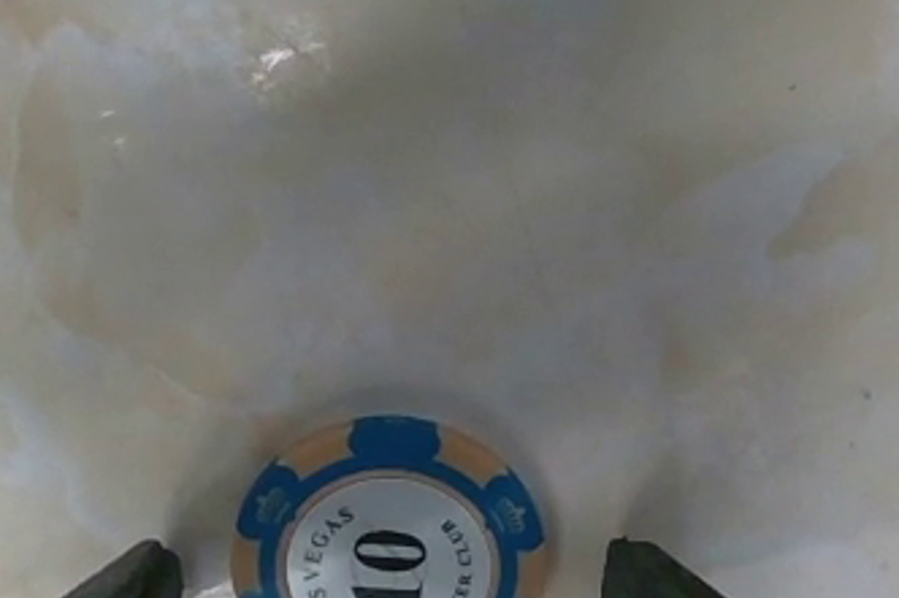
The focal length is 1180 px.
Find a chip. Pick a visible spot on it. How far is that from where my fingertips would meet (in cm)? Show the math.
Where the fingertips would meet: pixel (397, 559), depth ~ 14.9 cm
Chip: pixel (391, 537), depth ~ 14.8 cm
Ahead = object depth - fingertip depth = 14.8 - 14.9 = -0.1 cm
Right of the fingertips ~ -0.1 cm
Down from the fingertips ~ -0.3 cm
Total distance = sqrt(ahead**2 + right**2 + down**2) = sqrt((-0.1)**2 + (-0.1)**2 + (-0.3)**2) = 0.3 cm
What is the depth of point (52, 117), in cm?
13.0
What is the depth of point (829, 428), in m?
0.14
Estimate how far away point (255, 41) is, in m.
0.13
